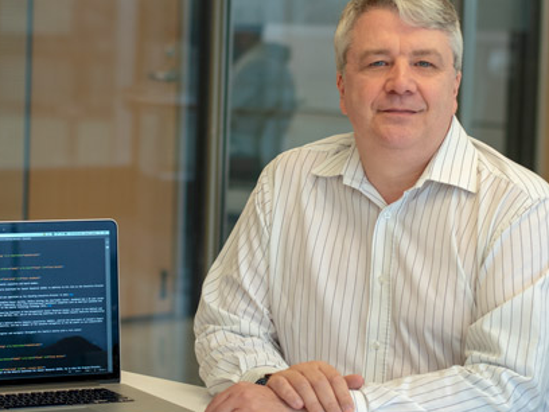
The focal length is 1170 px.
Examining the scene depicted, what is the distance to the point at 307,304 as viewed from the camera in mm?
2208

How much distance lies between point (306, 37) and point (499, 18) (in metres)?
0.73

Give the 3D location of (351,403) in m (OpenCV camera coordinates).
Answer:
(0.12, 0.30, 1.77)

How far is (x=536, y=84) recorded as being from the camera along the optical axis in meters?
4.43

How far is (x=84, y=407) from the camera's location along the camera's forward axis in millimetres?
1839

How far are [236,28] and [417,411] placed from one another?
2253 millimetres

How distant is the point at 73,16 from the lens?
4.11 m

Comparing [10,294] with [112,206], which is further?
[112,206]

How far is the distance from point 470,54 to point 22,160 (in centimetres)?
158

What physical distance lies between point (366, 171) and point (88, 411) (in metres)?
0.72

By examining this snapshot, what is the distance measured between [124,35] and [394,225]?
7.54ft

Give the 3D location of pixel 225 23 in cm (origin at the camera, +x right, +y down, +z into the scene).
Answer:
(-16, -59, 378)

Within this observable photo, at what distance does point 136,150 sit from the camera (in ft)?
14.0

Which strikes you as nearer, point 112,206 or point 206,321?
point 206,321

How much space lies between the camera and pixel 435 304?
2.08 meters

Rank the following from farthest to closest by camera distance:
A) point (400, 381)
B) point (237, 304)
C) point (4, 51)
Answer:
point (4, 51), point (237, 304), point (400, 381)

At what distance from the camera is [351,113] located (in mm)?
2198

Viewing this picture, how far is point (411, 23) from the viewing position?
211cm

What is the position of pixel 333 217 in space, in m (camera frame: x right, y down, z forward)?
(0.11, 0.02, 2.24)

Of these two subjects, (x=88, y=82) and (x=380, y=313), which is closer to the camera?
(x=380, y=313)

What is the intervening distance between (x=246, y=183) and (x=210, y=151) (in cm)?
22

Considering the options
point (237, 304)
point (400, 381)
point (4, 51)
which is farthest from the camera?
point (4, 51)

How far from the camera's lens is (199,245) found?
4.01 metres
